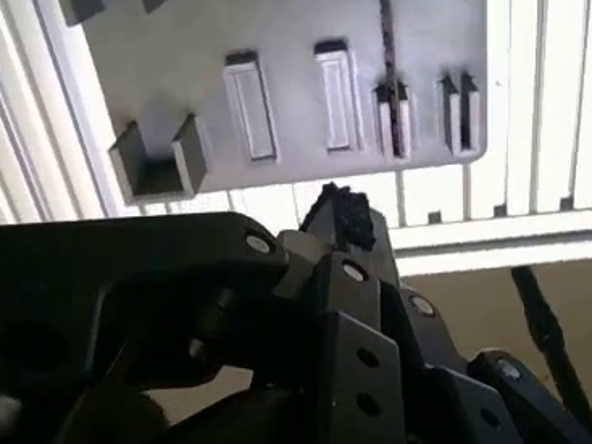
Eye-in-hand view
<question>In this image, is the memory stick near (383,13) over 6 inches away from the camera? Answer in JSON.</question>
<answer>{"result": true}</answer>
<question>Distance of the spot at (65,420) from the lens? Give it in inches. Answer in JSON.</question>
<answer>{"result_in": 2.8}</answer>
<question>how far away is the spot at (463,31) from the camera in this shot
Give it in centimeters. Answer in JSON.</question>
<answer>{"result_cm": 32.7}</answer>
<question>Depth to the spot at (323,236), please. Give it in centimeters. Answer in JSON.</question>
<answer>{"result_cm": 14.4}</answer>
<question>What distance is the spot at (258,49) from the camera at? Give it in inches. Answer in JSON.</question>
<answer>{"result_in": 13.3}</answer>
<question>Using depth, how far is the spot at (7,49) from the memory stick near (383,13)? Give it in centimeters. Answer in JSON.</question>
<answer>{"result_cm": 20.1}</answer>
